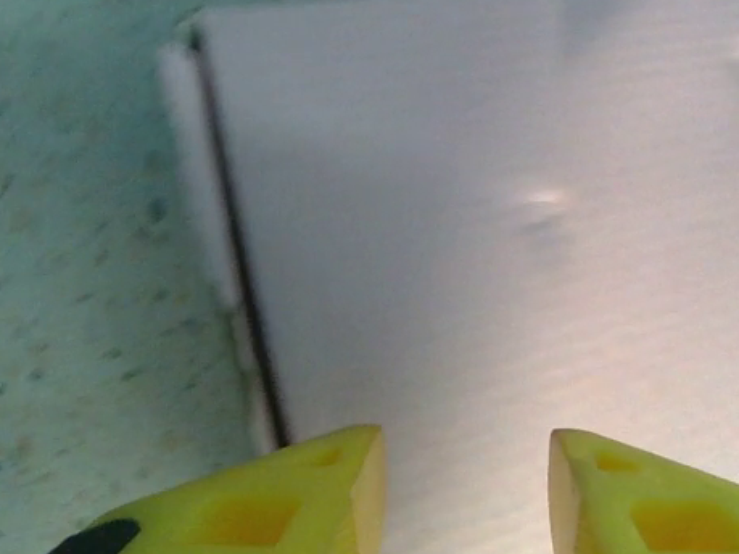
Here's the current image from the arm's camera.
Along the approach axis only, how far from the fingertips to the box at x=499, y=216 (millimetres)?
approximately 50 mm

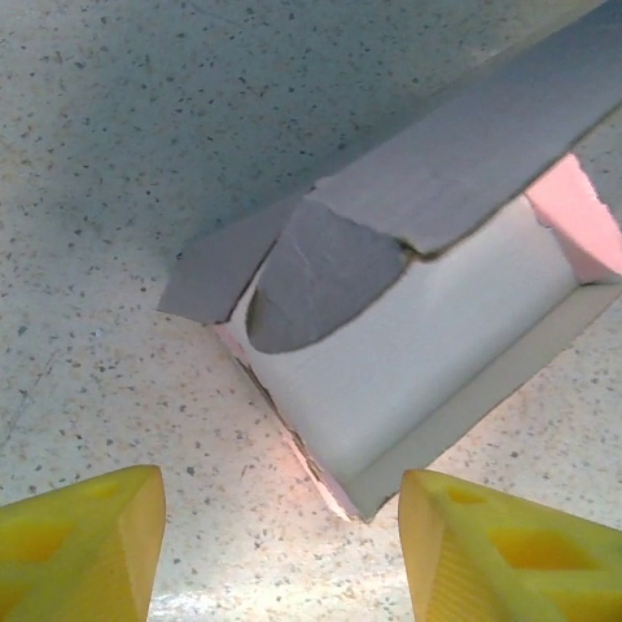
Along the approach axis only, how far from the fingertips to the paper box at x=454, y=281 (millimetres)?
approximately 187 mm

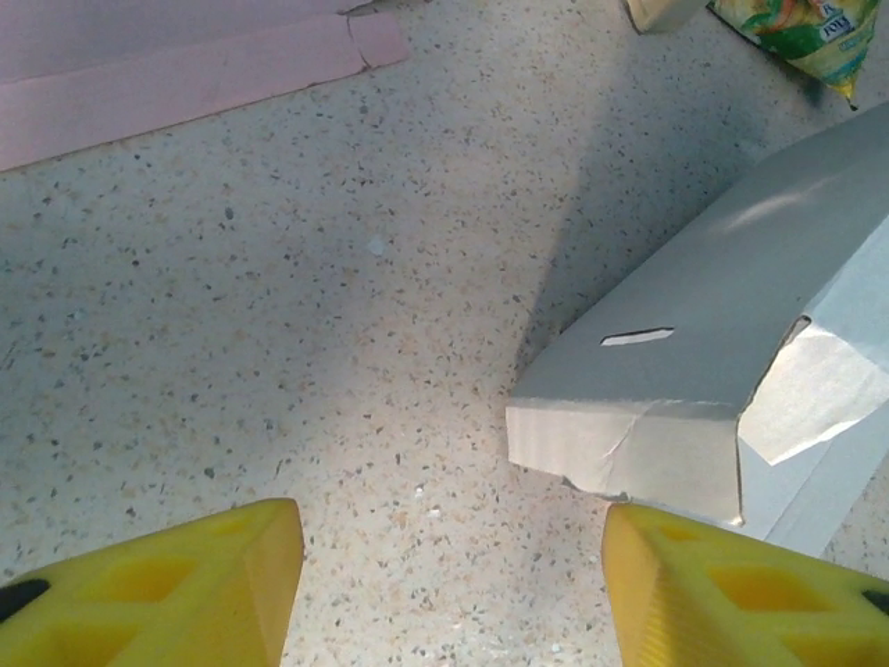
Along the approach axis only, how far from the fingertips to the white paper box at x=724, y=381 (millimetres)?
approximately 51 mm

